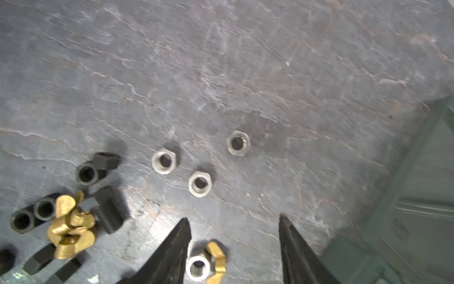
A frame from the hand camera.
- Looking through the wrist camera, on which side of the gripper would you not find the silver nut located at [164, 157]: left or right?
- Right
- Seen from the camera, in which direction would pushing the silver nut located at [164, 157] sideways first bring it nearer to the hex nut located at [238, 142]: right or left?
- Right
